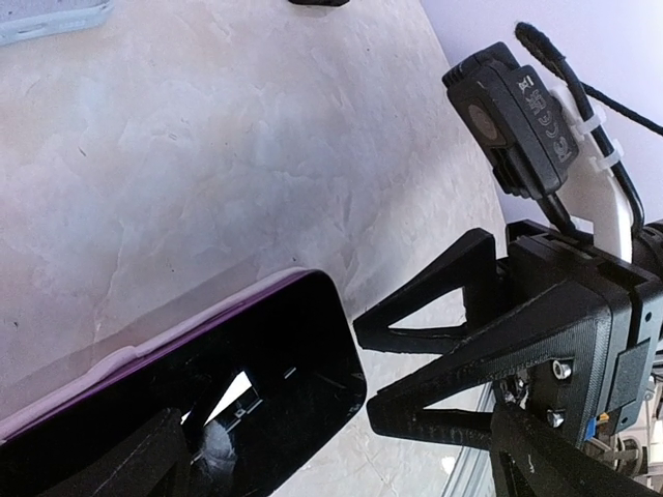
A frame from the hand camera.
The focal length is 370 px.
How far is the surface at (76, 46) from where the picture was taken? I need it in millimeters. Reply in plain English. The surface at (76, 46) has a depth from the camera of 96 mm.
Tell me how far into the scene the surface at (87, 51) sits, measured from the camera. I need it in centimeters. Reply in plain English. Seen from the camera, the surface at (87, 51) lies at a depth of 10.0 cm.
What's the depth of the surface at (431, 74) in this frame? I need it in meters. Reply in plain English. In this image, the depth of the surface at (431, 74) is roughly 0.371 m.
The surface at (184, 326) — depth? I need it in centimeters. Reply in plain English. The depth of the surface at (184, 326) is 12.1 cm.
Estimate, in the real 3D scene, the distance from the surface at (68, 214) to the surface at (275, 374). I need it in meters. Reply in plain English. The straight-line distance between the surface at (68, 214) and the surface at (275, 374) is 0.093 m.
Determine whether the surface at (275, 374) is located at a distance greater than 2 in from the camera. yes
